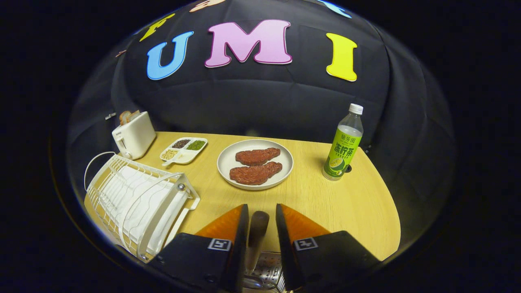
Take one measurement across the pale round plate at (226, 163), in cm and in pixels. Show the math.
True span ≈ 19.5 cm
Edges: (217, 164), (293, 164)
Span in pixels = 293 − 217 = 76 px
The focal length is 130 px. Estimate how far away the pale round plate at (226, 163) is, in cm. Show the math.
Depth = focal length × true span / span in pixels = 130 × 19.5 / 76 = 33.4 cm
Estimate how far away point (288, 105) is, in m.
0.50
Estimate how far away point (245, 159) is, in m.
0.35
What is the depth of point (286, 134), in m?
0.57
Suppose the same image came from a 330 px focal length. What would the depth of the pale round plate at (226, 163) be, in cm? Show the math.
Depth = focal length × true span / span in pixels = 330 × 19.5 / 76 = 84.7 cm
